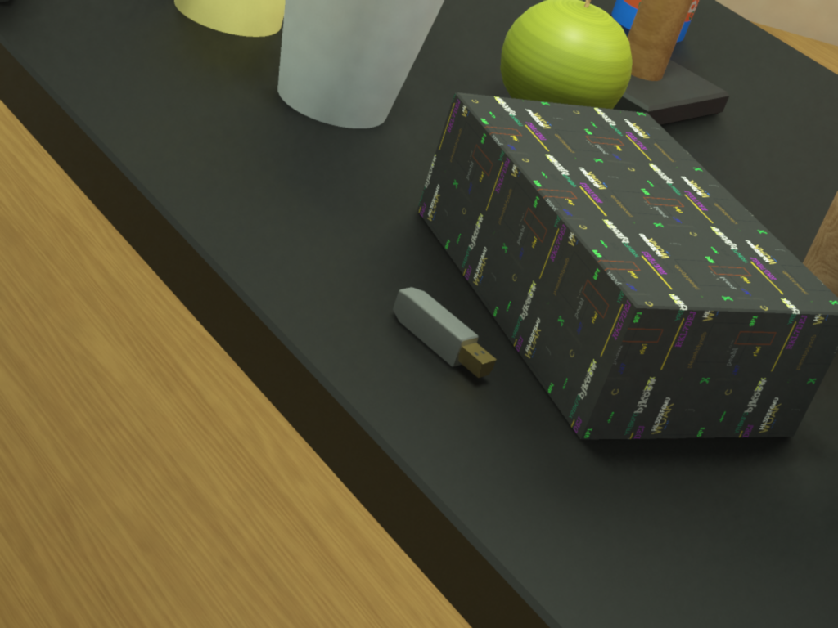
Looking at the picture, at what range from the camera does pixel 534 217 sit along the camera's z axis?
0.590 meters

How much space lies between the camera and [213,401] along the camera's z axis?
1829mm

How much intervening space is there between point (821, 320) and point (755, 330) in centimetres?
3.0

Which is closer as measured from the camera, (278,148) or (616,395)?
(616,395)

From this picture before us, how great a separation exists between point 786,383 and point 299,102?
0.937 feet

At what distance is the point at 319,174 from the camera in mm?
685

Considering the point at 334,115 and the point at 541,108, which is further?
the point at 334,115

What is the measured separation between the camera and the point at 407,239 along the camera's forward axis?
65.6cm

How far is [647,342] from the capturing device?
540 mm

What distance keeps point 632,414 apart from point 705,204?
11.3 cm

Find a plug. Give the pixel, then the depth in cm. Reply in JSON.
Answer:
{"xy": [442, 331], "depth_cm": 57.6}

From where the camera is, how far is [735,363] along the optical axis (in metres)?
0.564

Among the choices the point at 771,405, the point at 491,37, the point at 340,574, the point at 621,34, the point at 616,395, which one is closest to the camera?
the point at 616,395

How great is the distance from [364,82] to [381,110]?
0.081 ft

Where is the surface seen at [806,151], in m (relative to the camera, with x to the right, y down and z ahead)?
(0.235, -0.098, 0.902)

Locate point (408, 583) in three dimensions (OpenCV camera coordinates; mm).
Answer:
(-11, 298, 1645)

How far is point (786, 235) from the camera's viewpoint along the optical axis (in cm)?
78.1

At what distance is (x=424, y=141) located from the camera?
751 millimetres
